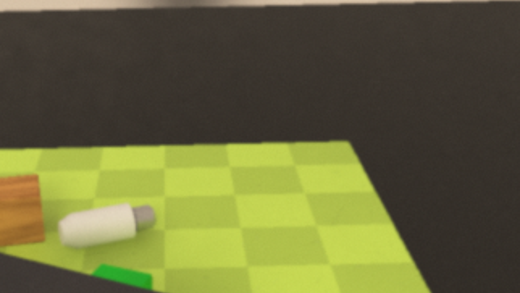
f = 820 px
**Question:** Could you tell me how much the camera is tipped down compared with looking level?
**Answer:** About 22°

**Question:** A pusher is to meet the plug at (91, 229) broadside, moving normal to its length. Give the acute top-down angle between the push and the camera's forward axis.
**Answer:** About 26°

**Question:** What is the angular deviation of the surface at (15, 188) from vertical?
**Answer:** About 89°

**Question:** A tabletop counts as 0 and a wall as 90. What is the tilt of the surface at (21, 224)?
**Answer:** About 90°

